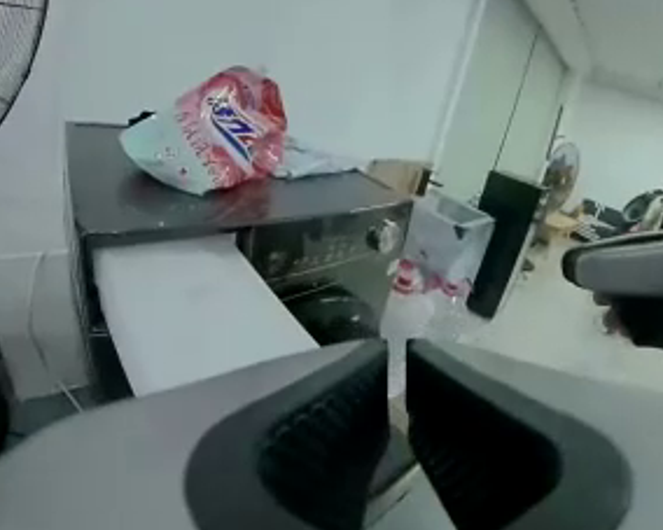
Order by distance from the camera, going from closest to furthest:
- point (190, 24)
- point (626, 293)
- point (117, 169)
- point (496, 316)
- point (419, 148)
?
point (626, 293)
point (117, 169)
point (190, 24)
point (419, 148)
point (496, 316)

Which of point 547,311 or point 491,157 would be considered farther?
point 491,157

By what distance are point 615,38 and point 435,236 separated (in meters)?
3.724

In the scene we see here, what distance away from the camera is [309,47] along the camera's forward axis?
1.165m

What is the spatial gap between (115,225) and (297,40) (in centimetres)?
107.5

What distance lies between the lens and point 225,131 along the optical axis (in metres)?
0.519

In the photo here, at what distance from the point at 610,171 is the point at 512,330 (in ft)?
11.141

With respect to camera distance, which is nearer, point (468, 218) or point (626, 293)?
point (626, 293)

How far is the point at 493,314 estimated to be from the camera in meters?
2.401

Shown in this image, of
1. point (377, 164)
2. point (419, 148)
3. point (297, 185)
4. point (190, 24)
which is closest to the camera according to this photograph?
point (297, 185)

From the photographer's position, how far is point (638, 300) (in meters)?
0.178

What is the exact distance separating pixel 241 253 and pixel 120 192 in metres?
0.186

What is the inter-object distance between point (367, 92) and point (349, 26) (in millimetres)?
337

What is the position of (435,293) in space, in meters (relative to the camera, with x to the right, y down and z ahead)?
(0.470, 0.140, 1.589)

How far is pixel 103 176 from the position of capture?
478mm

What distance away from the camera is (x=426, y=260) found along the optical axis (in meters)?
1.810

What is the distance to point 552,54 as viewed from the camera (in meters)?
3.176

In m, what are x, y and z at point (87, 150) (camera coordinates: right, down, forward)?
(-0.431, -0.173, 0.543)

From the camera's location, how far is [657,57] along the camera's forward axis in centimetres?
258.2

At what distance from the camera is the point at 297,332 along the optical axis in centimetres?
40.9

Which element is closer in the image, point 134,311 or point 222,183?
point 134,311

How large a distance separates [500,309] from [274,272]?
8.132 feet

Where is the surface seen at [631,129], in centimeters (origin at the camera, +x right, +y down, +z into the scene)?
(418.7, -169.5, 355.6)
